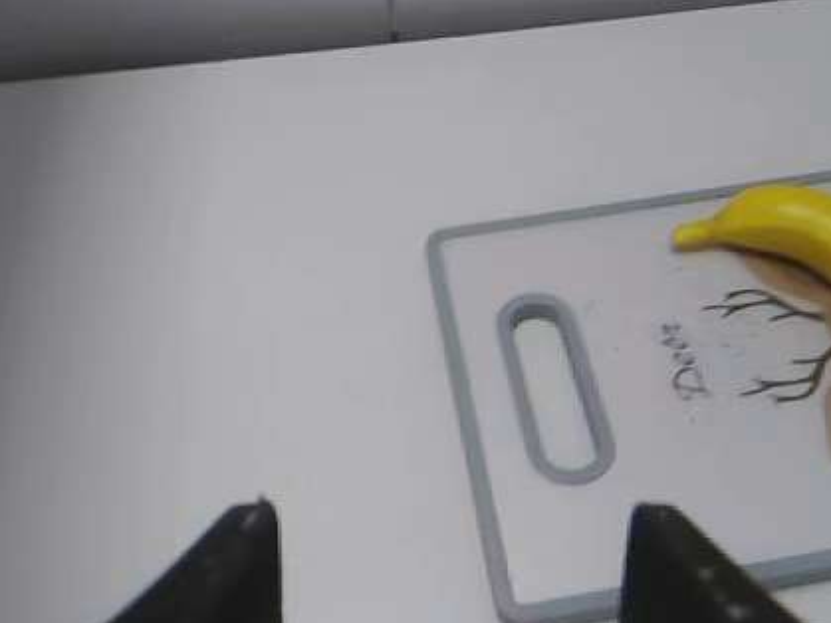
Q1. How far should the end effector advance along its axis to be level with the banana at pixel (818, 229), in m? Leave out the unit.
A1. 0.367

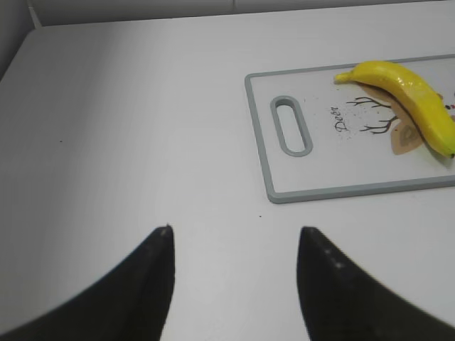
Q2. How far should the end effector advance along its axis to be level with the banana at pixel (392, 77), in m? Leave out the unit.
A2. 0.375

